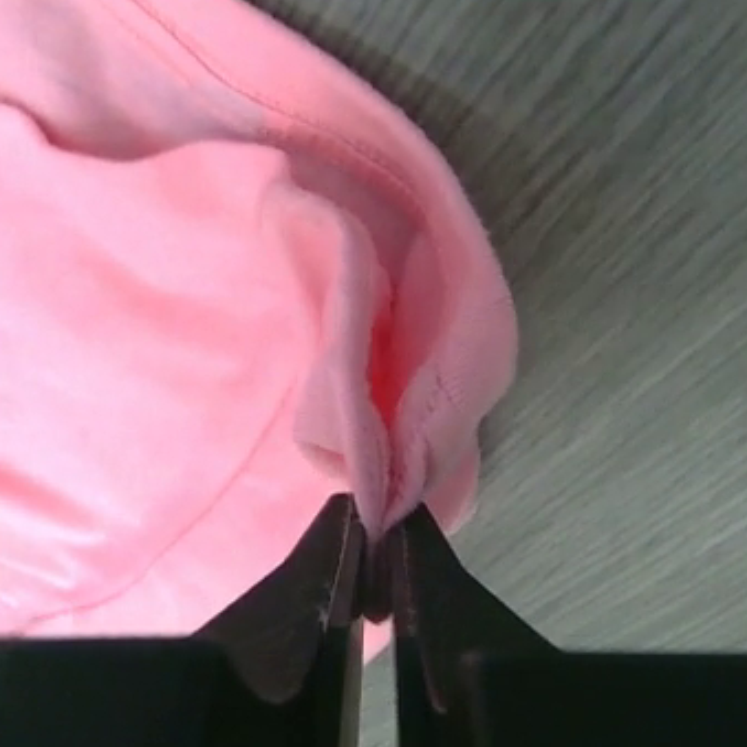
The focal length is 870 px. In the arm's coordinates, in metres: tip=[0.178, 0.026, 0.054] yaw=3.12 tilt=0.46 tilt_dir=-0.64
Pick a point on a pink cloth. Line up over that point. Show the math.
Pink cloth: pixel (73, 276)
Where the gripper would land: (411, 456)
Error right in the picture ≈ -0.088 m
Error up in the picture ≈ 0.012 m
Picture right, in the arm's axes = (cos(yaw), sin(yaw)) = (cos(3.12), sin(3.12)) = (-1.000, 0.022)
Picture up, in the arm's axes = (-sin(yaw), cos(yaw)) = (-0.022, -1.000)
Move = error right × picture right + error up × picture up = -0.088 × (-1.000, 0.022) + 0.012 × (-0.022, -1.000) = (0.088, -0.014) m
New position = tip + move = (0.178, 0.026) + (0.088, -0.014) = (0.266, 0.012) m
Distance to move = √(0.088² + (-0.014)²) = 0.089 m
Lined up before the move (within 0.02 m)? 0.089 ≥ 0.02, so no
